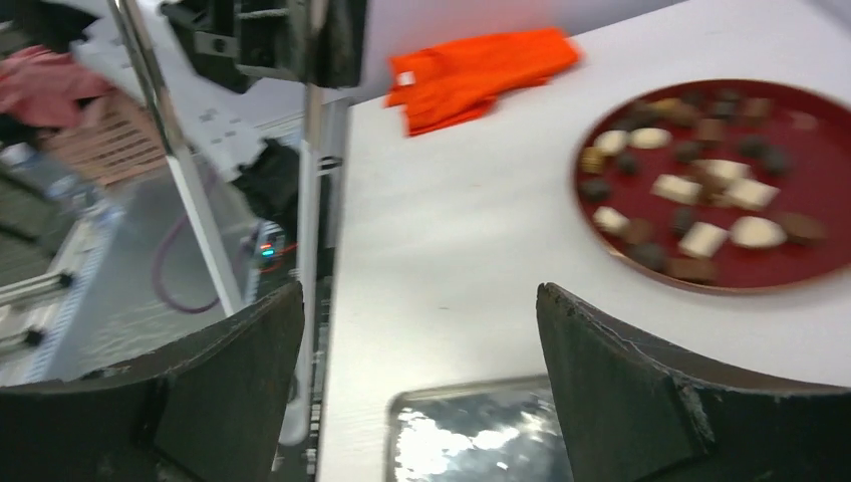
| the chocolate at (x=702, y=191) left/right of gripper | Right. |
| the shiny square metal tray at (x=472, y=432) lateral displacement from the jaws | Right: 1.9 inches. |
| fingers to the chocolate at (x=702, y=191) forward along the approach axis | 10.1 inches. |
| fingertip plane to the shiny square metal tray at (x=472, y=432) | 1.5 inches. |
